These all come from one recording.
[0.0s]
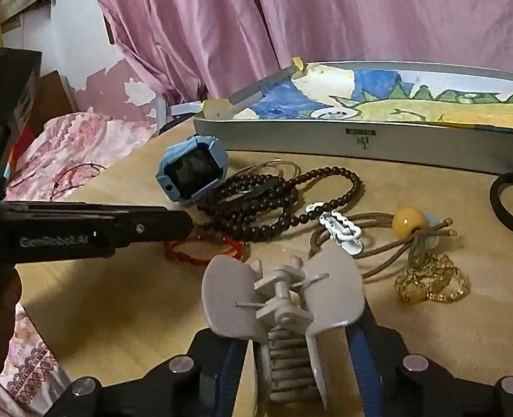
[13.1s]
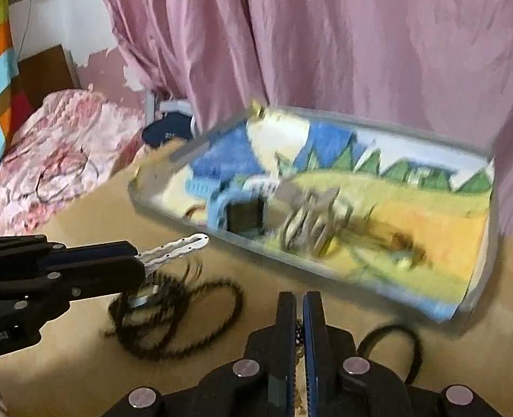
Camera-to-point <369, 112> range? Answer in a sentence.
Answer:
Point <369, 112> is at a depth of 84.6 cm.
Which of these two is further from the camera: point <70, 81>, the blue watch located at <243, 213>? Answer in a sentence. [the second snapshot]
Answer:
In terms of distance to the camera, between point <70, 81> and the blue watch located at <243, 213> the larger belongs to point <70, 81>.
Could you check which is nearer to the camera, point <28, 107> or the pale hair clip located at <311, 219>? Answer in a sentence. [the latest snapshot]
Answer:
Comparing point <28, 107> with the pale hair clip located at <311, 219>, the nearer to the camera is the pale hair clip located at <311, 219>.
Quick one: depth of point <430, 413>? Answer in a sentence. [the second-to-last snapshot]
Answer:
The z-distance from the camera to point <430, 413> is 5.3 cm.
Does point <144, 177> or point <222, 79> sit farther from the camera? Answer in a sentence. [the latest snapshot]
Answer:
Between point <144, 177> and point <222, 79>, the object deeper in the scene is point <222, 79>.
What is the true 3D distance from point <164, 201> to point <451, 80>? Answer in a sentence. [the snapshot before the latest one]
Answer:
The distance separating point <164, 201> and point <451, 80> is roughly 38.6 cm.
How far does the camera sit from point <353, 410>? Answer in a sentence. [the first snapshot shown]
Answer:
The scene depth at point <353, 410> is 10.4 cm.
